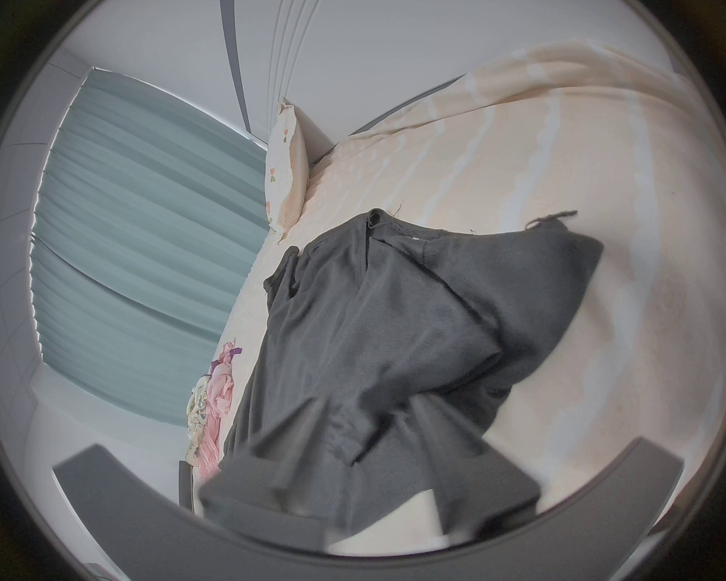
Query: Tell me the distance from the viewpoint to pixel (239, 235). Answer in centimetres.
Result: approximately 132.1 centimetres
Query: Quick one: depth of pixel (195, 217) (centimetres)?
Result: approximately 110.5 centimetres
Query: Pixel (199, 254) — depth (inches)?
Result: approximately 47.7 inches
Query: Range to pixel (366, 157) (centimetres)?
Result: approximately 34.7 centimetres
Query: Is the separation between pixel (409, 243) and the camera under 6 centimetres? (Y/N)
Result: N
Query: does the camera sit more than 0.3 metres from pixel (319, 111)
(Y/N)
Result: Y
